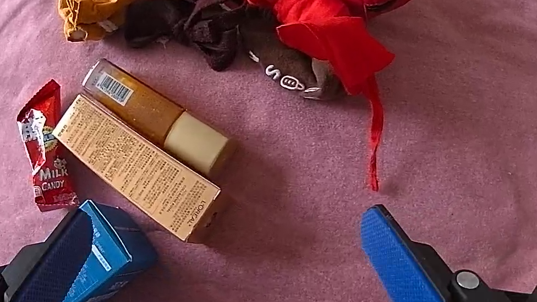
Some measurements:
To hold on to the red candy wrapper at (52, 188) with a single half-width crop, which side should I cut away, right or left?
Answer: Right.
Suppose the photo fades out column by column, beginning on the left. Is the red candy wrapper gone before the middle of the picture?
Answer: Yes.
